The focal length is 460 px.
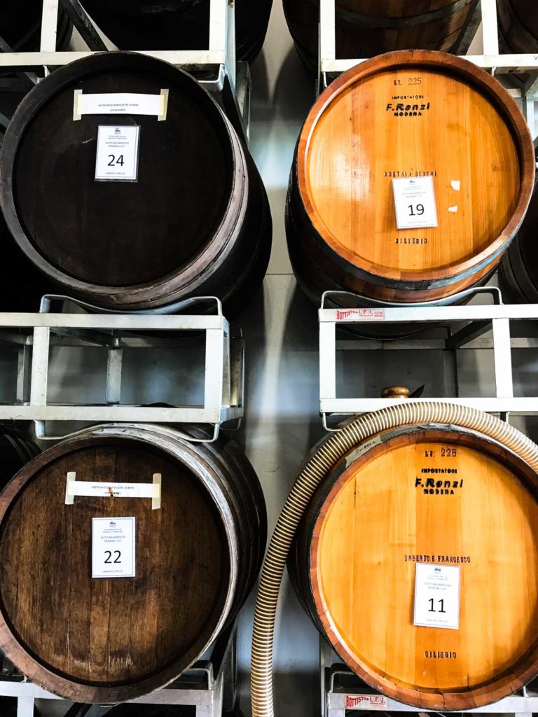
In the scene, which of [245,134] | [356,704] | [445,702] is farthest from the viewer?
[245,134]

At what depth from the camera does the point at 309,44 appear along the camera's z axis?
1799 millimetres

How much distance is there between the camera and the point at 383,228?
1.26m

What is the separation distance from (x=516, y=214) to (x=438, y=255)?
22 centimetres

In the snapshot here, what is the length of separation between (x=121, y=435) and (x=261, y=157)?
164 cm

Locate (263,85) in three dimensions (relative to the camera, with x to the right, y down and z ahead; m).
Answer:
(-0.03, -1.38, 2.30)

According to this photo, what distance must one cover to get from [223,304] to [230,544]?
2.63 feet

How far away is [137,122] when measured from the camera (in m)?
1.36

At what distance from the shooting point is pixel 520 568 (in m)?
1.14

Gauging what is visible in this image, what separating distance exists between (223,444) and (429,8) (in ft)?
5.37

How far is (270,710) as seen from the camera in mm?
1338

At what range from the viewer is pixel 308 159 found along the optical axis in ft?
4.17

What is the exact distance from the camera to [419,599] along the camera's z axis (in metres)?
1.13

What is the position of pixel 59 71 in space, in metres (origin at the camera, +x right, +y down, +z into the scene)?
(-0.62, -0.85, 1.35)

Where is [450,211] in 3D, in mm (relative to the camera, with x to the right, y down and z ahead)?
(501, -407, 1257)

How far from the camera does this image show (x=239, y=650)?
6.70ft

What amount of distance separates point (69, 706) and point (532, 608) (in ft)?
6.91

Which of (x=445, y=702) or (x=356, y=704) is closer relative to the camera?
(x=445, y=702)

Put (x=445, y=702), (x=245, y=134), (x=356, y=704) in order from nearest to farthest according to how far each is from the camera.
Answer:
(x=445, y=702) < (x=356, y=704) < (x=245, y=134)

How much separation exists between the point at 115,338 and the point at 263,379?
699 mm

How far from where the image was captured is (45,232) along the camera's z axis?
1349mm

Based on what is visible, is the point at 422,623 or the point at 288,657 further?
the point at 288,657
